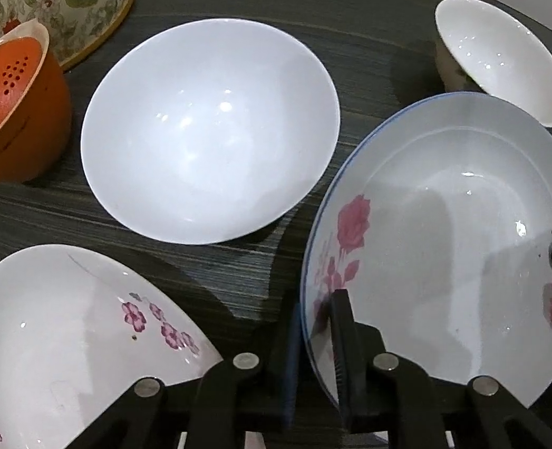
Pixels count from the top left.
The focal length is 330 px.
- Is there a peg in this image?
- no
- Point to the counter, then give the depth in millimeters.
- (363, 21), 207 millimeters
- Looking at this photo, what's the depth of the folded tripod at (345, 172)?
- I can't find the folded tripod in this picture.
- which is deeper the spot at (385, 19) or the spot at (337, 333)
- the spot at (385, 19)
